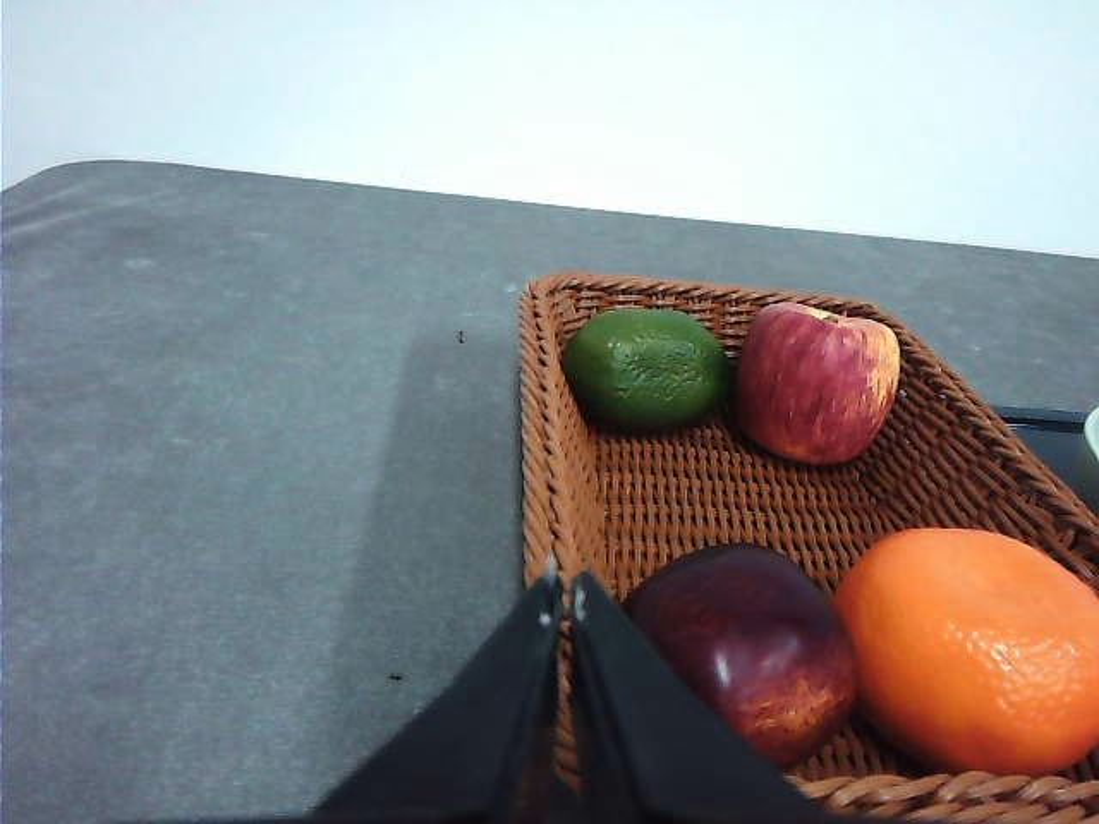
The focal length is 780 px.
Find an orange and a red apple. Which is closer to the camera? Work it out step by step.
Orange: at (974, 634), depth ≈ 20.9 cm
Red apple: at (818, 373), depth ≈ 33.3 cm
Comparison: 20.9 < 33.3
Answer: orange
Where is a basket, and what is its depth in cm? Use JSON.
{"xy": [615, 505], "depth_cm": 32.6}
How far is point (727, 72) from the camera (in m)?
0.67
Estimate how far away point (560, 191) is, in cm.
71.4
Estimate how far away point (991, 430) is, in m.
0.32
